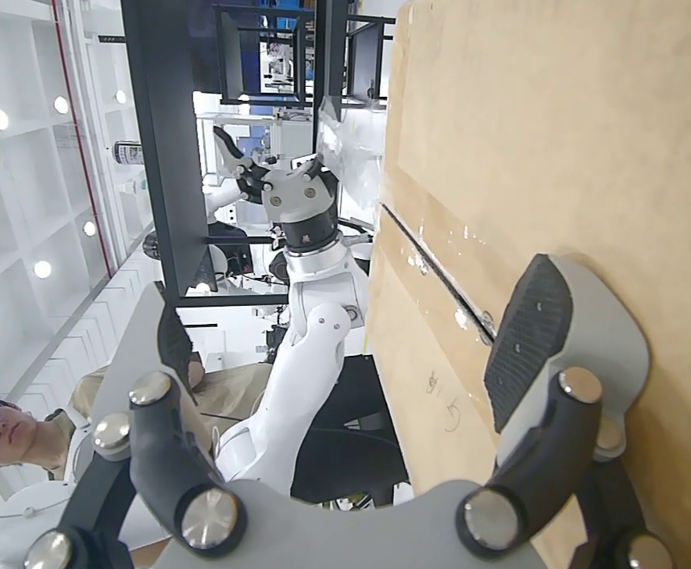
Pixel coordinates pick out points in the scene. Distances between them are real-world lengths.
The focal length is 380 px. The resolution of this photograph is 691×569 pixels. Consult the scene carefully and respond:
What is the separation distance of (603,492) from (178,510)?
3.05 inches

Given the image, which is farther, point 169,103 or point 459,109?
point 169,103

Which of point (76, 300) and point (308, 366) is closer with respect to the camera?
point (308, 366)

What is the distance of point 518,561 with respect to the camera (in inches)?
2.35

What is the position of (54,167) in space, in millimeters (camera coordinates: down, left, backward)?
(-1393, 3495, -4525)

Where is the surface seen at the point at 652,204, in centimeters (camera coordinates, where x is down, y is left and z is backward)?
(-1.7, -6.9, -7.7)

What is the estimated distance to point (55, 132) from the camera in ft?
14.550

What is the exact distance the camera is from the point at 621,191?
84 mm

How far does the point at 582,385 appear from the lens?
0.070 meters

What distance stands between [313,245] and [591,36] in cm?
35.2

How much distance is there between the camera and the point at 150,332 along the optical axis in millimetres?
98

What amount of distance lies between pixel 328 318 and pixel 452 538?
39.1 cm

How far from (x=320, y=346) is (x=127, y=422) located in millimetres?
387

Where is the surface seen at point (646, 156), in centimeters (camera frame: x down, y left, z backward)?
(-2.9, -6.9, -7.6)

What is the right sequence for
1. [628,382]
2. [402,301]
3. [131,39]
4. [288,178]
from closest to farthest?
[628,382], [402,301], [288,178], [131,39]

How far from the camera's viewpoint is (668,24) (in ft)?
0.212

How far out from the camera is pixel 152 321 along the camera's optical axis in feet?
0.330

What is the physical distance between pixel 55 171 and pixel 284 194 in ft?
18.078

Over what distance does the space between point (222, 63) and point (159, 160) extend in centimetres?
80.4

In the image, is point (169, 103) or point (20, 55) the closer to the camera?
point (169, 103)

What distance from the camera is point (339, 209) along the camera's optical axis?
421 mm

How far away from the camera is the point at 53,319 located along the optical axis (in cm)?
476.9

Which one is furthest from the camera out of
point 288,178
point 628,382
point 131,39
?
point 131,39
